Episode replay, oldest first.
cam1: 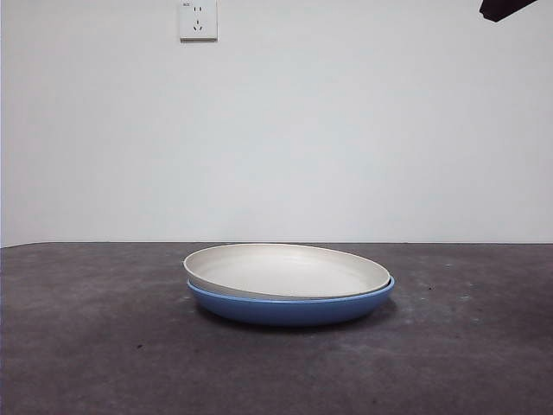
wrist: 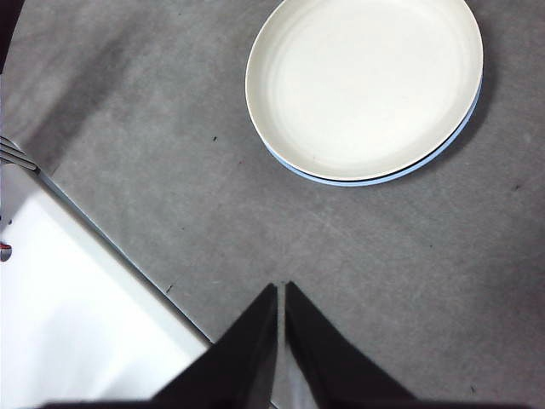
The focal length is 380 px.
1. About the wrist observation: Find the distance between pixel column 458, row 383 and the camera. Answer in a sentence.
Seen from the camera, pixel column 458, row 383 lies at a depth of 11 in.
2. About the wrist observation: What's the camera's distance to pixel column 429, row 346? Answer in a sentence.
The distance from the camera to pixel column 429, row 346 is 11 in.
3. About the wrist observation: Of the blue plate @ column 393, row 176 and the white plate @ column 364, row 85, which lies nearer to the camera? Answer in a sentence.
Between the blue plate @ column 393, row 176 and the white plate @ column 364, row 85, the one closer to the camera is the blue plate.
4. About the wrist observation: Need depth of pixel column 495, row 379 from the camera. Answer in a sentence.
The camera's distance to pixel column 495, row 379 comes out to 11 in.
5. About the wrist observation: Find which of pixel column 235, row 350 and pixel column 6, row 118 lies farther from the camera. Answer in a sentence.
Depth comparison of pixel column 235, row 350 and pixel column 6, row 118: the farther is pixel column 6, row 118.
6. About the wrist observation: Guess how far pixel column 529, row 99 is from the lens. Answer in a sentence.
The z-distance from the camera to pixel column 529, row 99 is 12 in.
